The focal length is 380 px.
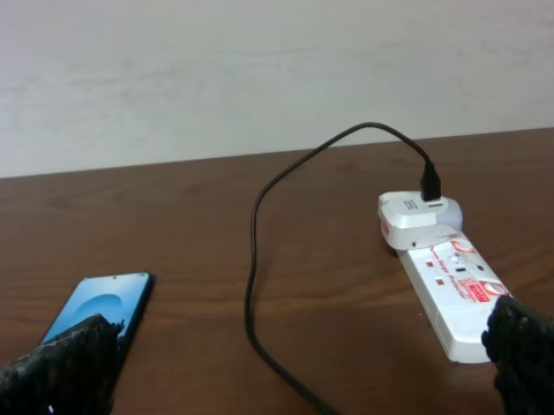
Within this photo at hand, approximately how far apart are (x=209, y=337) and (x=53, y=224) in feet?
1.008

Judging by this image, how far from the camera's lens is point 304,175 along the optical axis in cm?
53.4

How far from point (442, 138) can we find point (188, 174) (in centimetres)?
40.7

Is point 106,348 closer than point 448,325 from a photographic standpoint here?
Yes

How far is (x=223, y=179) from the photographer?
1.793ft

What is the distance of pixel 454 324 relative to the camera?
264 mm

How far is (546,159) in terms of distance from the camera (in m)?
0.501

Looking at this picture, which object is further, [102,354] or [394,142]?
[394,142]

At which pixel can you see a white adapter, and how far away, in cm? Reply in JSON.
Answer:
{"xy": [413, 217], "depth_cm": 32.7}

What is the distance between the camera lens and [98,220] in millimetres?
485

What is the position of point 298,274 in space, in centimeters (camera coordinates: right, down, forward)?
(2.1, 6.5, 36.1)

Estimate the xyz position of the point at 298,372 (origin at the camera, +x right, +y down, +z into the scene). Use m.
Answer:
(0.016, 0.121, 0.272)

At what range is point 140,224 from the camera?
469mm

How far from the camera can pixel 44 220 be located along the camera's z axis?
0.499 metres

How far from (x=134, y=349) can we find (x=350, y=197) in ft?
0.969

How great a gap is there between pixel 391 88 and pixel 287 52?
167 mm

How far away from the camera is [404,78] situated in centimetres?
55.7

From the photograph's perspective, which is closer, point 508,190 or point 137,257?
point 137,257
